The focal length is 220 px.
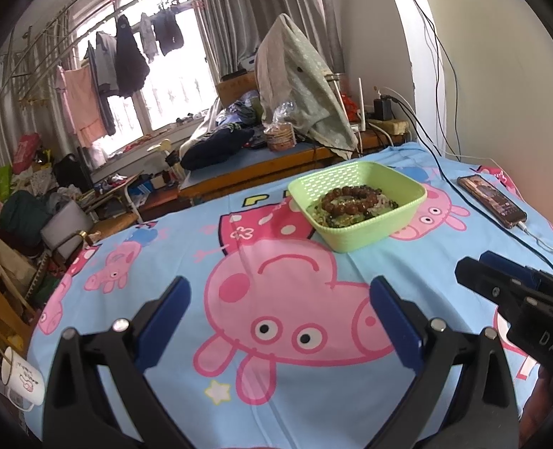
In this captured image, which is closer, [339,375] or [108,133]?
[339,375]

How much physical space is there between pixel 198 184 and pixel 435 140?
0.708 m

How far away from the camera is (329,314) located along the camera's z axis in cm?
20.4

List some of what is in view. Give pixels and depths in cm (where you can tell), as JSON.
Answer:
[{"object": "cluttered desk", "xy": [274, 156], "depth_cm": 54.7}, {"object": "white mug", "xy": [22, 381]}, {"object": "brown bead bracelet", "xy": [351, 204]}, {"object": "light green plastic basket", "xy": [400, 227], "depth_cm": 26.5}]

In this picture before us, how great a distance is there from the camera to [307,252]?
0.286m

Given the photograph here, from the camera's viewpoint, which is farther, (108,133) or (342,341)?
(108,133)

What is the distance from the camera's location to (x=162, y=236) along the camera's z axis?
1.386 ft

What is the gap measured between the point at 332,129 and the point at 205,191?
14.38 inches

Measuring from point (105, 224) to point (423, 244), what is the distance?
1904mm

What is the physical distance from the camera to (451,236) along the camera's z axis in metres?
0.229

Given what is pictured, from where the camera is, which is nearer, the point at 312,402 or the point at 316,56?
the point at 312,402

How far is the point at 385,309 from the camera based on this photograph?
0.086 m

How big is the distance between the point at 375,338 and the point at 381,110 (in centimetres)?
60.1

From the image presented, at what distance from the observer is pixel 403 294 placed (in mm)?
194

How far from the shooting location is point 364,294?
0.692 feet

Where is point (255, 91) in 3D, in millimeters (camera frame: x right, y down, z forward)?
(-140, -871, 1237)

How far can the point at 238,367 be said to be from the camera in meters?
0.175

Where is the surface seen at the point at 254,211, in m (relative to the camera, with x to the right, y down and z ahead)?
(-0.042, -0.025, 0.416)
